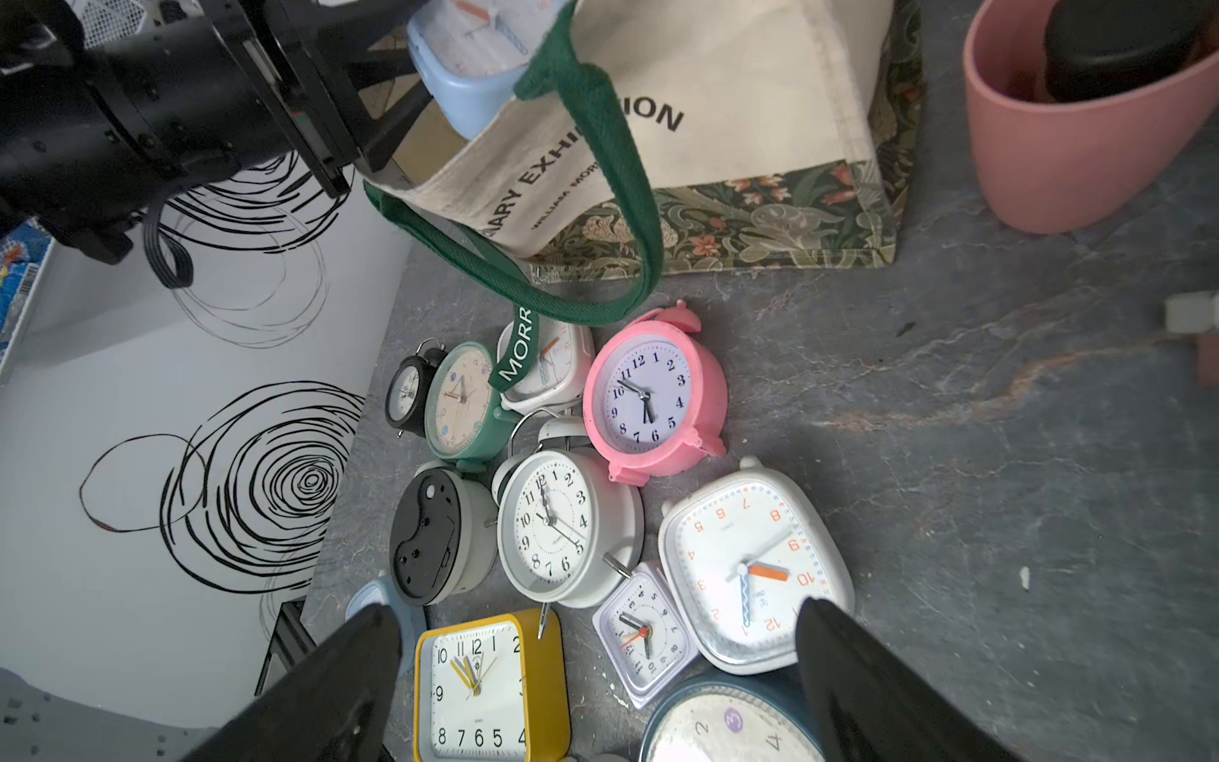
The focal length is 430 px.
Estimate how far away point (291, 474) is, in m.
0.687
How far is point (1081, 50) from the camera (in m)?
0.146
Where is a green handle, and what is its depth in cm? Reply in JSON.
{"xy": [569, 77], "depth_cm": 15.6}
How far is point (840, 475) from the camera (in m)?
0.253
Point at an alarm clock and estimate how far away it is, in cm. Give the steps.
Position in the image: (751, 554)
Edge pixels: (678, 609), (825, 529)
Apparent size = sqrt((825 - 678)**2 + (609 - 529)**2) = 167 px
Physical size ~ 9.3 cm
Depth = focal length * physical size / apparent size = 430 * 9.3 / 167 = 23.9 cm
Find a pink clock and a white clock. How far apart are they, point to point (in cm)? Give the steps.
Pink clock: at (654, 387), depth ~ 32.0 cm
White clock: at (569, 514), depth ~ 32.0 cm
Gap across the image ~ 10.9 cm
Depth gap = 32.0 - 32.0 = 0.0 cm
Straight-line distance = sqrt(gap across the image**2 + depth gap**2) = sqrt(10.9**2 + 0.0**2) = 10.9 cm
